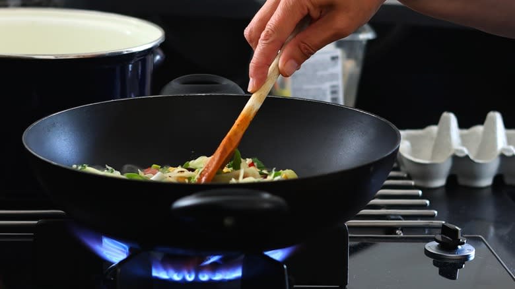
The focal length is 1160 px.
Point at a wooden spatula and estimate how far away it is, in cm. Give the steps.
Location: (244, 119)
Edge pixels: (203, 182), (306, 18)
Size in pixels = sqrt((306 - 203)^2 + (182 - 18)^2) = 194 px
Real size ≈ 15.5 cm
Distance from the camera = focal length * real size / size in pixels = 1160 * 15.5 / 194 = 92.7 cm
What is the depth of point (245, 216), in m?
0.756
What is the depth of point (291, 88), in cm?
137.6
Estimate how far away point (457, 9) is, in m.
1.042
